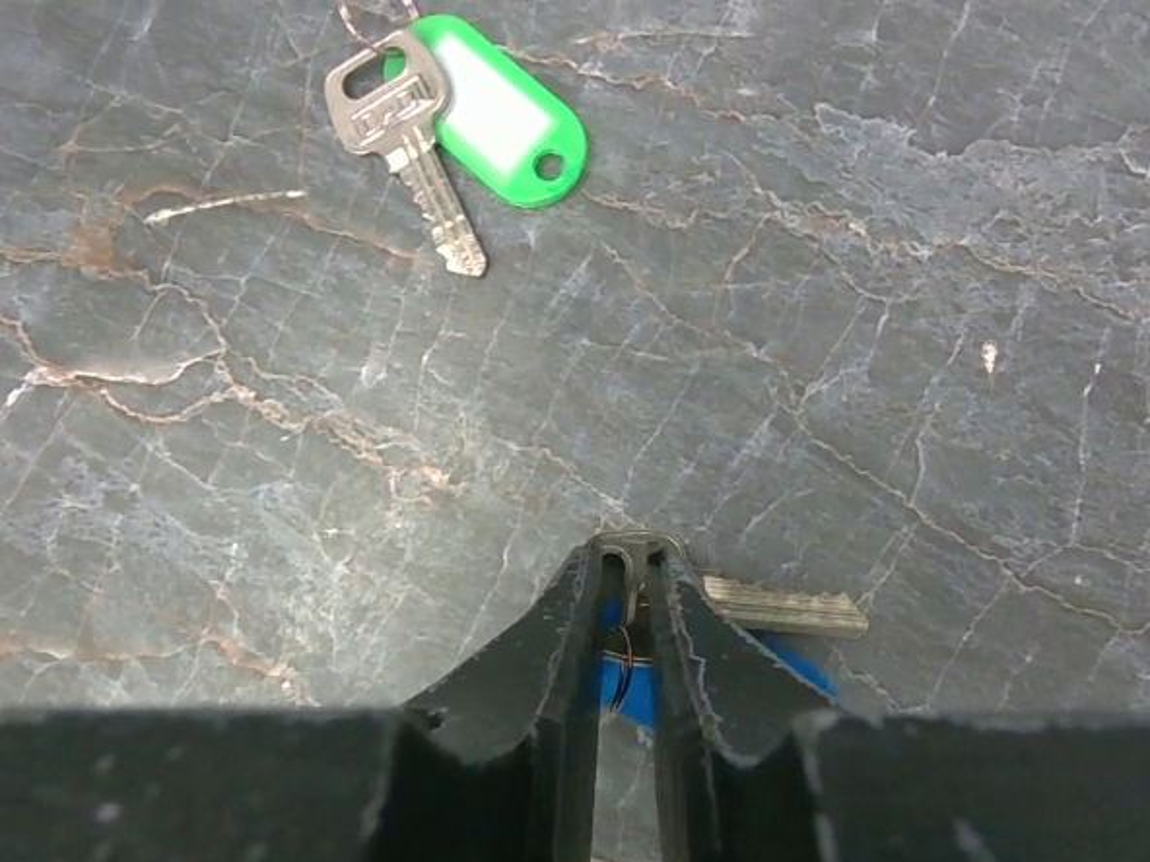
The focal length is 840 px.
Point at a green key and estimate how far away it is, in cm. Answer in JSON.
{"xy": [513, 134], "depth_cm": 16.6}
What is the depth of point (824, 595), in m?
0.16
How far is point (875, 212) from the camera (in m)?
0.17
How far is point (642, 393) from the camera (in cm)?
16.2
